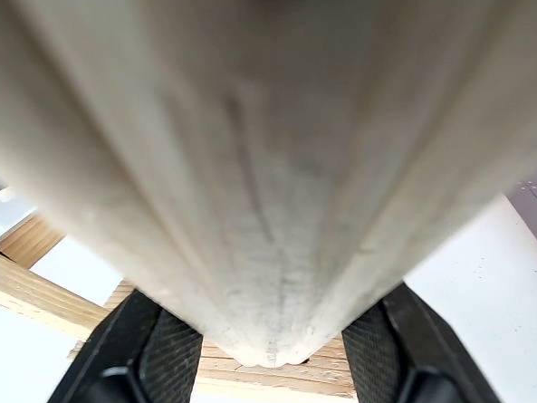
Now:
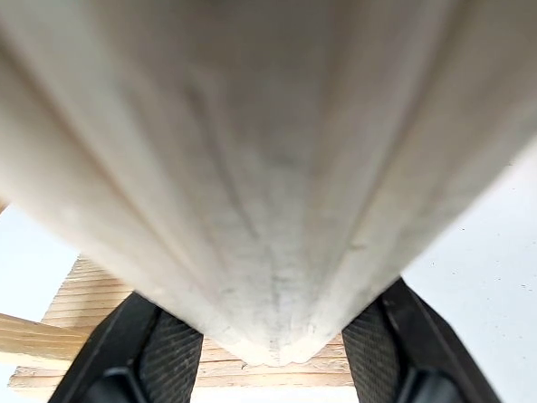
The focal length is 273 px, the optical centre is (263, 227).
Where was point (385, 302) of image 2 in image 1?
on the gripper
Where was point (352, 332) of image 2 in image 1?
on the gripper
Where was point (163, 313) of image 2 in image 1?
on the gripper
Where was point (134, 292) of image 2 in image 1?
on the gripper
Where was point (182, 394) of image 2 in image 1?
on the gripper
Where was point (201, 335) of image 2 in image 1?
on the gripper
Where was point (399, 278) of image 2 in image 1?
on the gripper
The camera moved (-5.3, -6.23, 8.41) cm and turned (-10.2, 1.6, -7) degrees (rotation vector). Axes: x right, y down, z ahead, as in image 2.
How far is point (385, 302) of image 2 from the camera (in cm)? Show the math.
Same point in image 1: it moves with the camera, so can't triangulate
Depth ≈ 6.3 cm
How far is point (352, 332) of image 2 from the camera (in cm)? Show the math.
Same point in image 1: it moves with the camera, so can't triangulate
Depth ≈ 7.7 cm
